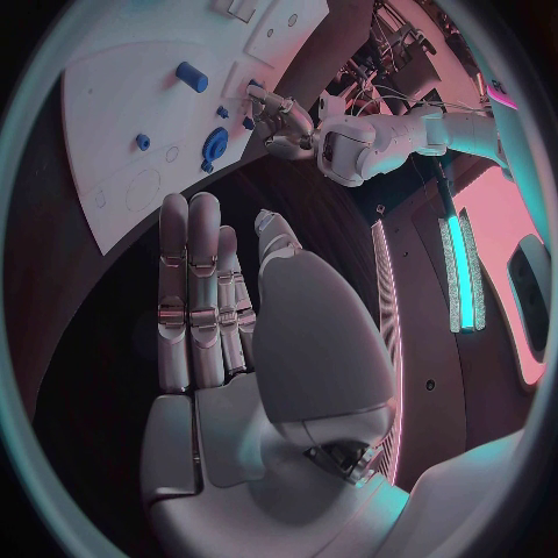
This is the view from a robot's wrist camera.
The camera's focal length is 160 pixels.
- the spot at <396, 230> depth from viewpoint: 2068 mm
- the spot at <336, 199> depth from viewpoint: 1887 mm
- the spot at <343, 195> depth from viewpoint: 2211 mm
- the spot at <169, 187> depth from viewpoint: 228 mm
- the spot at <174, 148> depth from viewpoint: 179 mm
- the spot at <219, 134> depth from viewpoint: 233 mm
